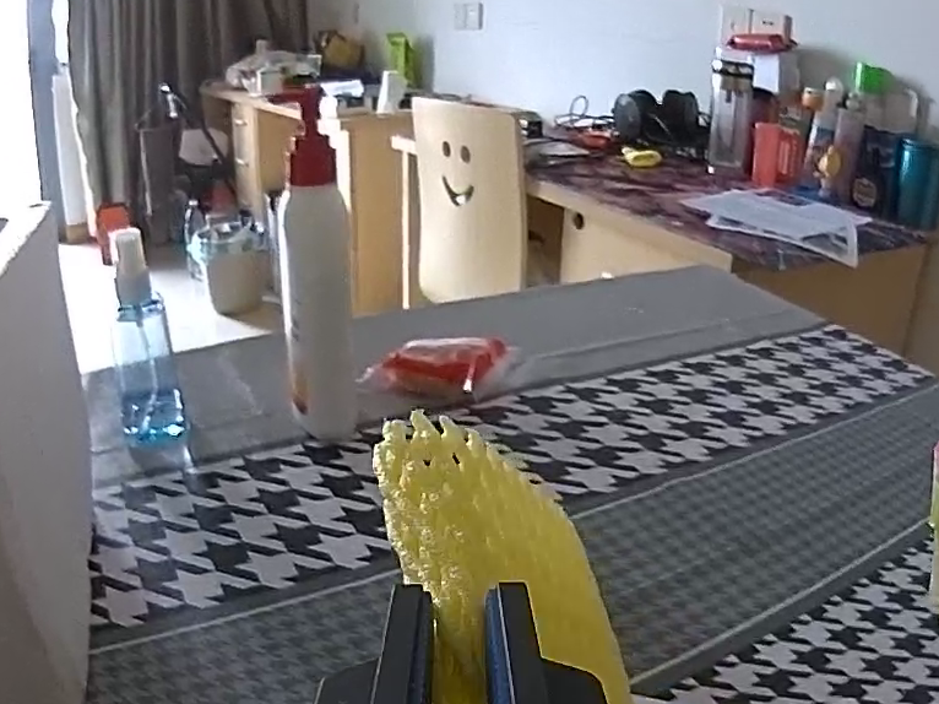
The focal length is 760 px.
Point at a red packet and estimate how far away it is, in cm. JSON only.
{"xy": [445, 368], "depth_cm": 47.7}
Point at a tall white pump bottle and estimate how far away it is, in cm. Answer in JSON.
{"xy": [316, 294], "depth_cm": 39.6}
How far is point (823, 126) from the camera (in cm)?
114.0
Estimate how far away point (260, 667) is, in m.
0.281
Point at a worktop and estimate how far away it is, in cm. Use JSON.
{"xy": [758, 466], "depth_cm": 41.9}
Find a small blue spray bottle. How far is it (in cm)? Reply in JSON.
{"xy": [145, 368], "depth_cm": 40.6}
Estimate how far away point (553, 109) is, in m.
1.929
